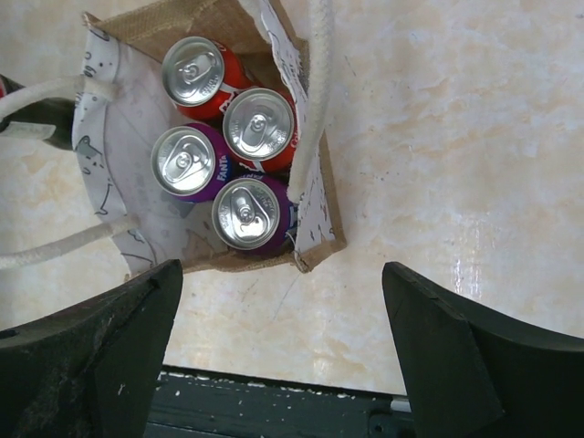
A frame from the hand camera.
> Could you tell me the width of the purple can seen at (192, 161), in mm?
62 millimeters
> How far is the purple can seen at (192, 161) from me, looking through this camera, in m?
0.277 meters
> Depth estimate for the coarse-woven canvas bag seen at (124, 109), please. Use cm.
30.0 centimeters
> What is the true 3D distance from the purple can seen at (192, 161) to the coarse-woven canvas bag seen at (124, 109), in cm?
8.3 centimeters
